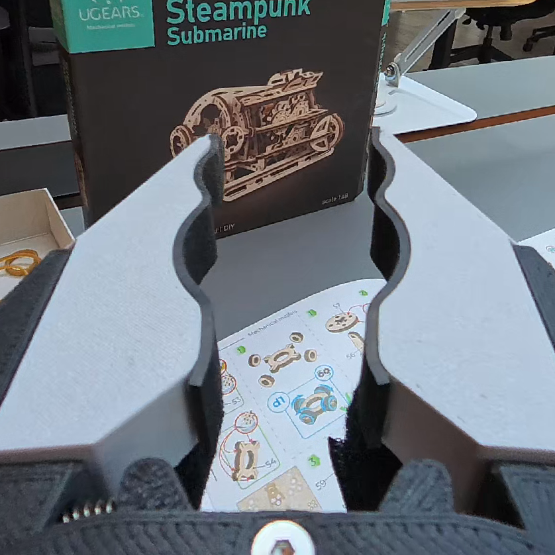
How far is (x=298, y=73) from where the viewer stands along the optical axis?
0.994 feet

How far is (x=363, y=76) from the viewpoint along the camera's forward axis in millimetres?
328

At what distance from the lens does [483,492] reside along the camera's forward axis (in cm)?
6.8

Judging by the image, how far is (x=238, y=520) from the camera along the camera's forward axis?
0.190 feet

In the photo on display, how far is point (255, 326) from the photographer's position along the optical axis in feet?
0.912

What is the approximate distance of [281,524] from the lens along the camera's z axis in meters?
0.058
